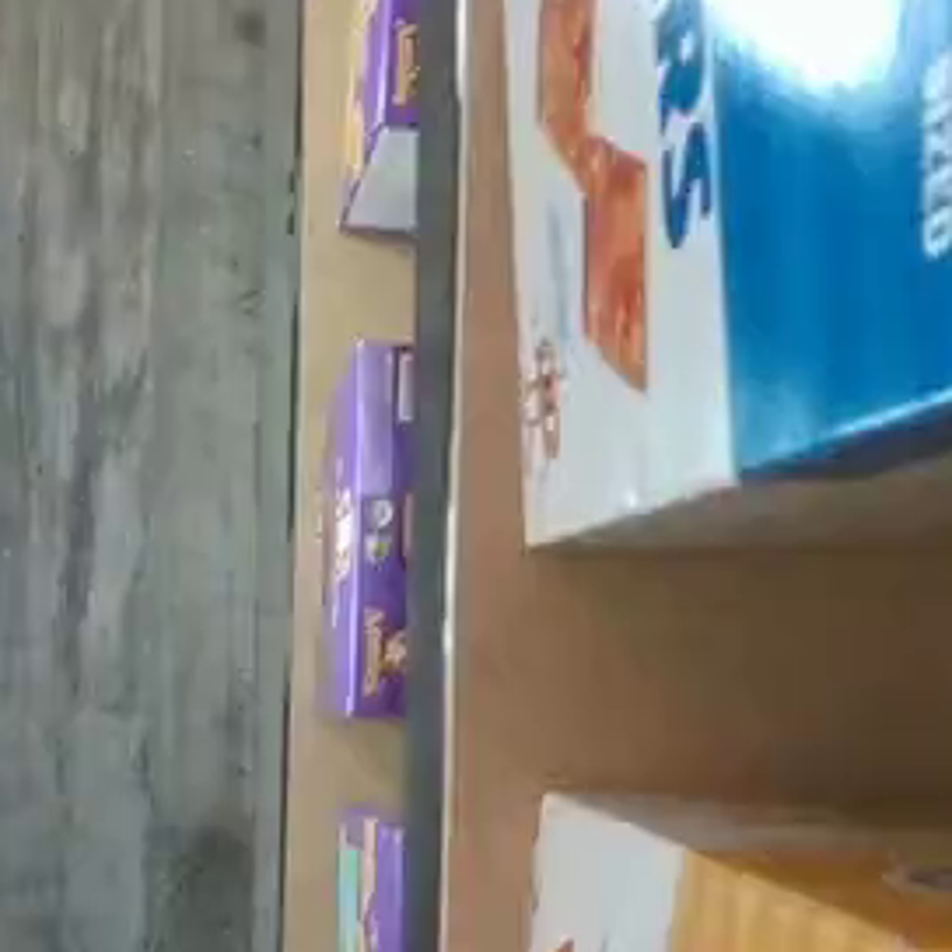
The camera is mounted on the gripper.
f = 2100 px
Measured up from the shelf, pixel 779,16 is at 153 mm.
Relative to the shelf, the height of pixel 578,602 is 0 mm.
